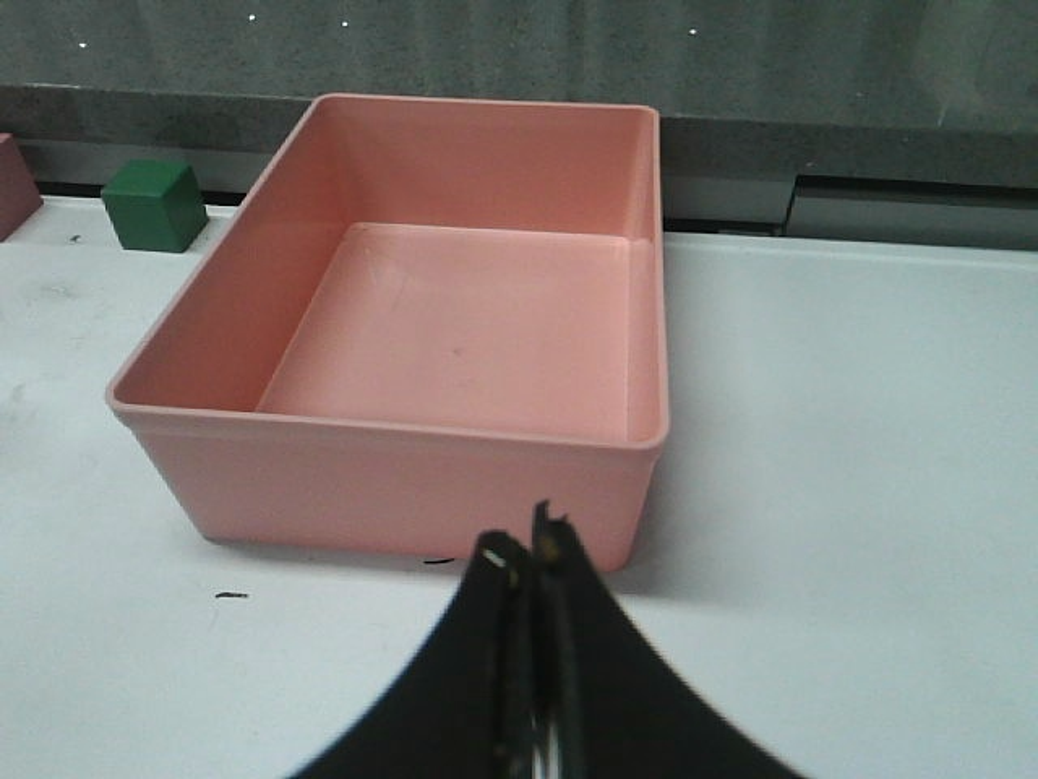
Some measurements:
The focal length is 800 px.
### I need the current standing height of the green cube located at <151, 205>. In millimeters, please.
About 50 millimetres.

